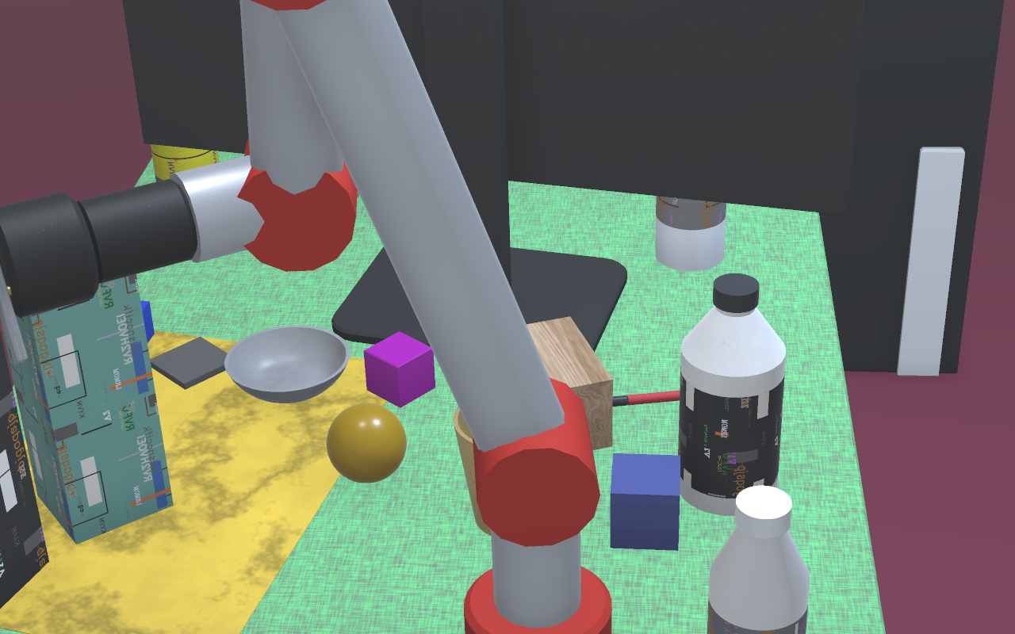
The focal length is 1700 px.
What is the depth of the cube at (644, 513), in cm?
113.9
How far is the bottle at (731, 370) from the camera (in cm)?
120.6
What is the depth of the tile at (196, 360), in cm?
137.6
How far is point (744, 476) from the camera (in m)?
1.153
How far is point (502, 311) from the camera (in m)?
0.921
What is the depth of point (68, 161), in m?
3.517
